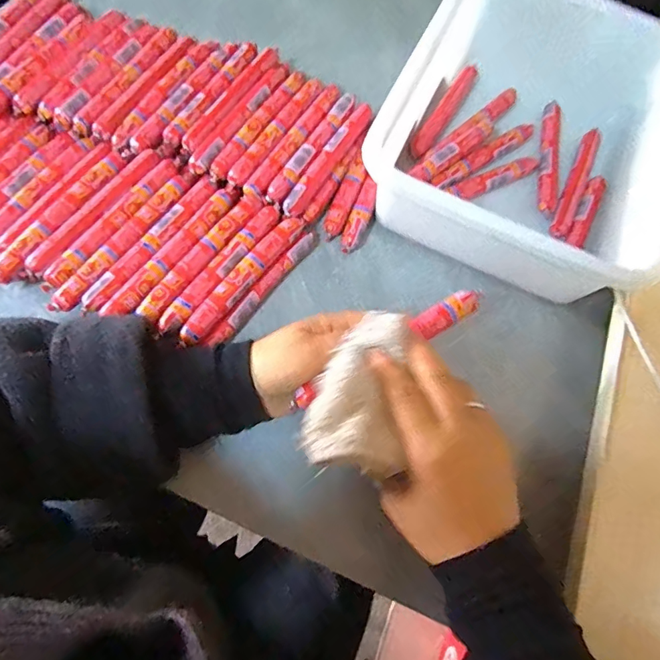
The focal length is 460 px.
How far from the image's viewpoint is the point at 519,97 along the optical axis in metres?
0.54

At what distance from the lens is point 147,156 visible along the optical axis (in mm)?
433

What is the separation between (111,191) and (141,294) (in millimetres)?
108

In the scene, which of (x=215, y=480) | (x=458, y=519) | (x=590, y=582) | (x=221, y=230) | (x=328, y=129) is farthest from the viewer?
(x=328, y=129)

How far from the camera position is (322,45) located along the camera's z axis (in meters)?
0.57

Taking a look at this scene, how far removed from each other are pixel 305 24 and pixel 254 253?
0.35m

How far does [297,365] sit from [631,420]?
0.25 metres

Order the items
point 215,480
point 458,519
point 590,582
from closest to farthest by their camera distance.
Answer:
point 458,519, point 590,582, point 215,480

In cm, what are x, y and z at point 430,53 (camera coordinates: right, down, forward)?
(9.2, -25.3, 42.4)

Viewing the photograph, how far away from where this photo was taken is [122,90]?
1.500 ft

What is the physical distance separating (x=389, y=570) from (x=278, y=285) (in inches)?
10.16

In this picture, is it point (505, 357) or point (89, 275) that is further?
point (505, 357)

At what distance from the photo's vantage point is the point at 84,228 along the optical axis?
399 millimetres

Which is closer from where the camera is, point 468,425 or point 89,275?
point 468,425

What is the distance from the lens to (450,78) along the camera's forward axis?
529mm

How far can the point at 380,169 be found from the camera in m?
0.39

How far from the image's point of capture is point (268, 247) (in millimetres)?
409

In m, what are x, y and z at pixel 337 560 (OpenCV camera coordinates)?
(0.006, 0.182, 0.366)

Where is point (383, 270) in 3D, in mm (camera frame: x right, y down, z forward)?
(52, -58, 453)

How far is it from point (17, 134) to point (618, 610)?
0.63m

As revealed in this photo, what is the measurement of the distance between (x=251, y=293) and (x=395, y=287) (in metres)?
0.14

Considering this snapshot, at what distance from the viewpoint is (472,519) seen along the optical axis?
25.7 centimetres

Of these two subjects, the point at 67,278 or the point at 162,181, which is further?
the point at 162,181
